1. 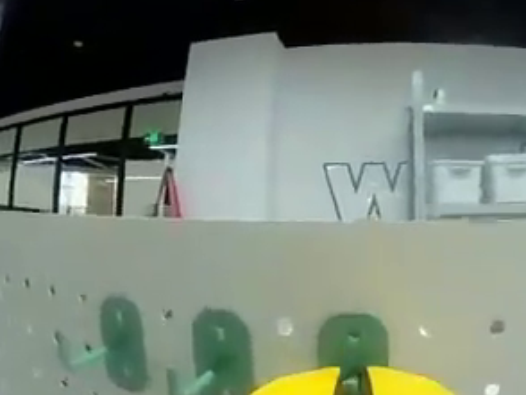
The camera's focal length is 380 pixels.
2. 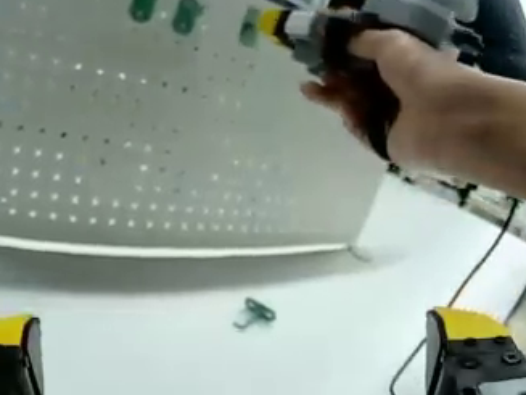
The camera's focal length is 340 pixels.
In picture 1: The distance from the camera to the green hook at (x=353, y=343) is 12.2 centimeters.
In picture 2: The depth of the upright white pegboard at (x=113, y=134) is 35.8 centimeters.
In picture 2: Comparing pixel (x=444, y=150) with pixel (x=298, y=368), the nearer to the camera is pixel (x=444, y=150).
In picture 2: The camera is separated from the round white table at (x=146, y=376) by 26.9 centimeters.
